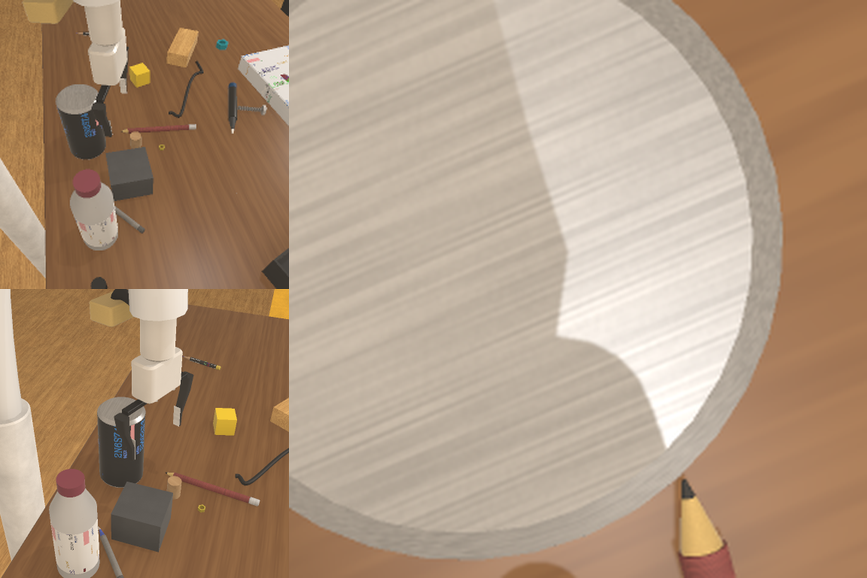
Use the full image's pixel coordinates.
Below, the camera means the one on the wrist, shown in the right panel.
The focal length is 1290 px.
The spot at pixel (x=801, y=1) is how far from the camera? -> Close to 25.2 centimetres.
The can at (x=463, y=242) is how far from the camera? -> Close to 12.8 centimetres.
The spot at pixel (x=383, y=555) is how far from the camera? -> Close to 25.4 centimetres.
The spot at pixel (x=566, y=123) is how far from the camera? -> Close to 12.8 centimetres.
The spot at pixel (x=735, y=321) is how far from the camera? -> Close to 13.2 centimetres.
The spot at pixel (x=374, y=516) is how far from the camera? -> Close to 13.0 centimetres.
